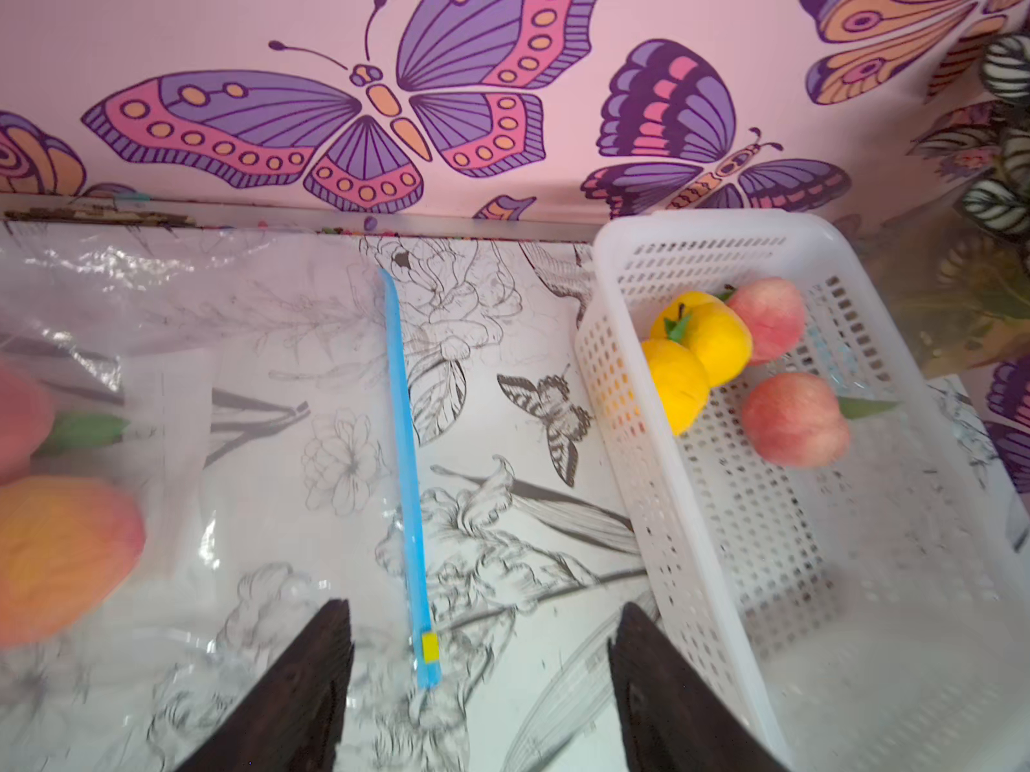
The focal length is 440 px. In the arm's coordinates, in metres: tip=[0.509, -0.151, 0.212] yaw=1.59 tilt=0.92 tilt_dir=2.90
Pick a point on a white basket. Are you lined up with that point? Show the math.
White basket: pixel (849, 616)
Going straight down, the gripper lands at: (382, 597)
Gap right in the image ≈ 0.391 m
Gap up in the image ≈ -0.018 m
Image right, in the arm's axes = (cos(yaw), sin(yaw)) = (cos(1.59), sin(1.59)) = (-0.019, 1.000)
Image up, in the arm's axes = (-sin(yaw), cos(yaw)) = (-1.000, -0.019)
Move = gap right * image right + gap up * image up = 0.391 * (-0.019, 1.000) + (-0.018) * (-1.000, -0.019) = (0.011, 0.391) m
New position = tip + move = (0.509, -0.151) + (0.011, 0.391) = (0.520, 0.240) m
Distance to move = sqrt(0.011^2 + 0.391^2) = 0.391 m
Lined up (within 0.02 m)? 0.391 >= 0.02, so no
